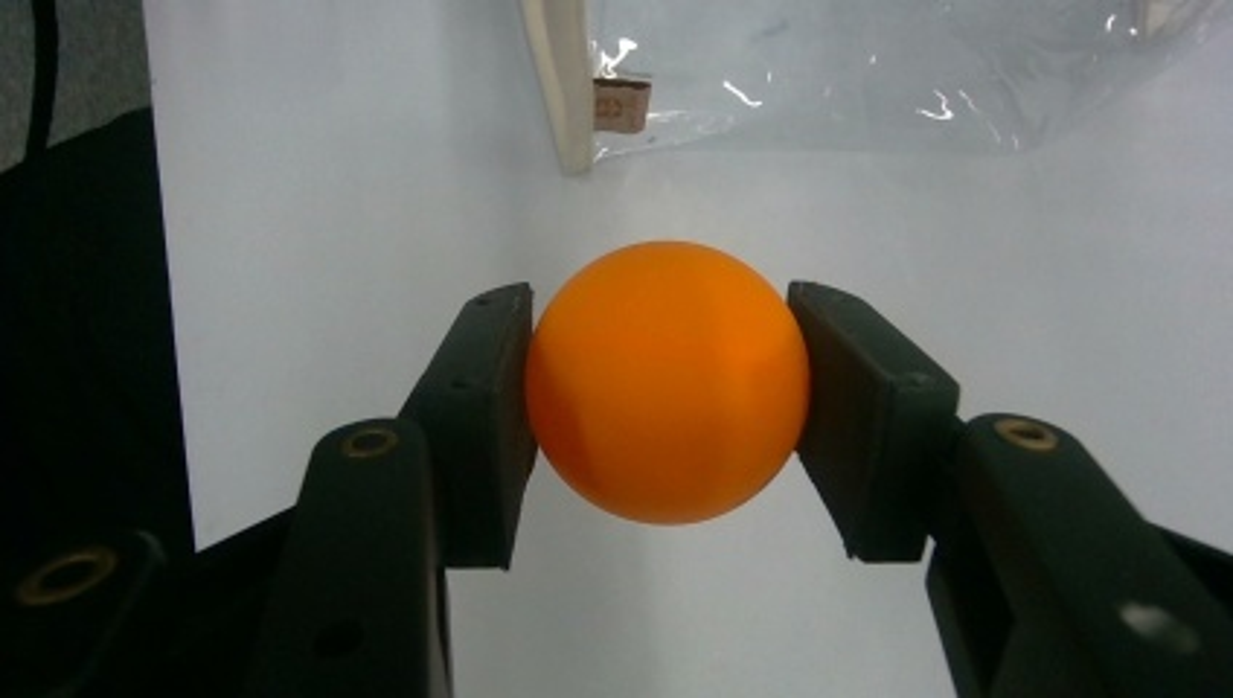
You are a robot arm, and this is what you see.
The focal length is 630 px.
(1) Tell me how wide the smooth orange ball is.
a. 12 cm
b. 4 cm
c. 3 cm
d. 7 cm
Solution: b.
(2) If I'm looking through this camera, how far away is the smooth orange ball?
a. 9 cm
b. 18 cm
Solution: a.
